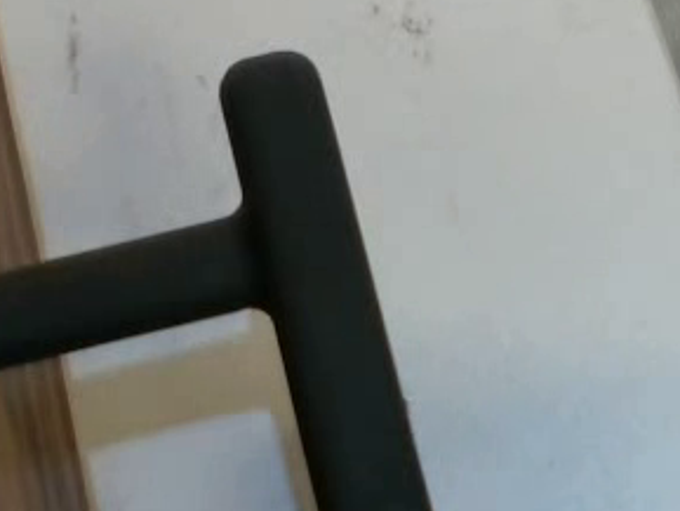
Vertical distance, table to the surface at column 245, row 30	0.000 m
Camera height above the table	0.255 m
